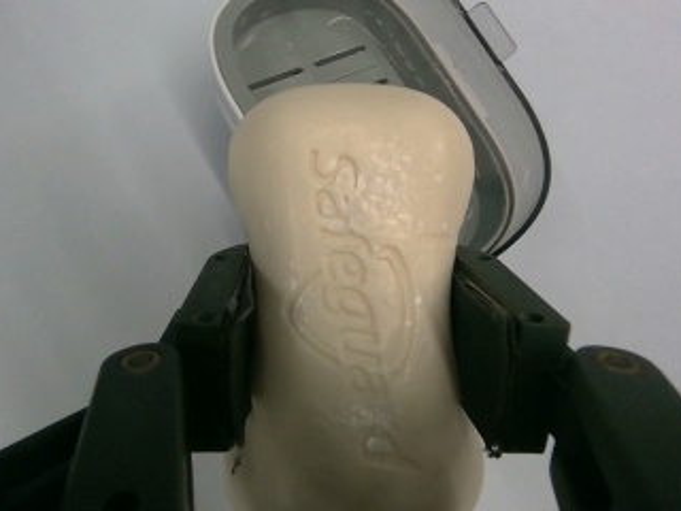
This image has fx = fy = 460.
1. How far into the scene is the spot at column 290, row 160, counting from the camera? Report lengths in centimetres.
Roughly 7.2 centimeters
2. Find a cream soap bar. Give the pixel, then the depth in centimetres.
column 354, row 309, 7.2 centimeters
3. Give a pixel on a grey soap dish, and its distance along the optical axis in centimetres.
column 499, row 160, 16.3 centimeters
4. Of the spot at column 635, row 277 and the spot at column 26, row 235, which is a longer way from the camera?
The spot at column 635, row 277
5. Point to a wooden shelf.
I can't see the wooden shelf here.
